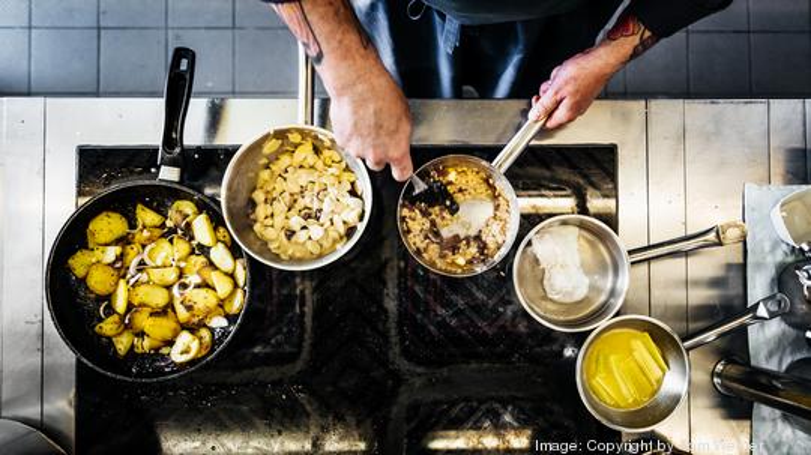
How far does the metal pot seen at (599, 269) sit from the frying pan handle seen at (176, 113)? Tell me briefly.
The distance is about 2.1 ft.
is the metal pot seen at (599, 269) further away than 2 ft from cam
Yes.
Give the depth of the frying pan handle seen at (176, 113) relative to the camera. Tell me briefly.
It's 3.8 ft away.
How far into the scene is the point at (150, 161), counting from the camera? Tell me briefly.
Somewhere near 4.0 ft.
distance camera the point at (358, 346)
Tell me briefly.
4.1 ft, roughly.
From the point at (425, 289), how far is the frying pan seen at (123, 201)? Tell me briefly.
1.4 ft
